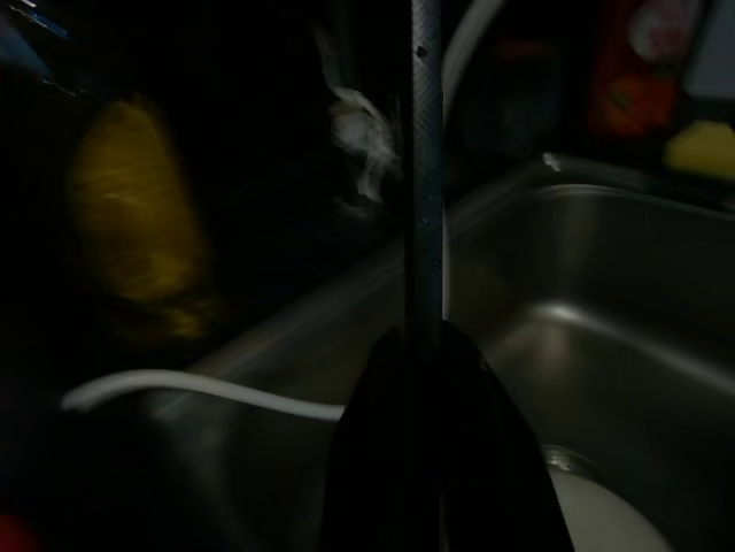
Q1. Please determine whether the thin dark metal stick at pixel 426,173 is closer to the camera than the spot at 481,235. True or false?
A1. True.

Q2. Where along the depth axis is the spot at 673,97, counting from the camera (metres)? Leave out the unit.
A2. 0.54

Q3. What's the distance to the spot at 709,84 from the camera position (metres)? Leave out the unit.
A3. 0.53

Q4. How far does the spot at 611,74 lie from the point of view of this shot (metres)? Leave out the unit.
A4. 0.53

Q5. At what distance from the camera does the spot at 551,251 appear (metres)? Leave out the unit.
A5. 0.57

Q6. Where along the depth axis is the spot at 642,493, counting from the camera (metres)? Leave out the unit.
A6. 0.45

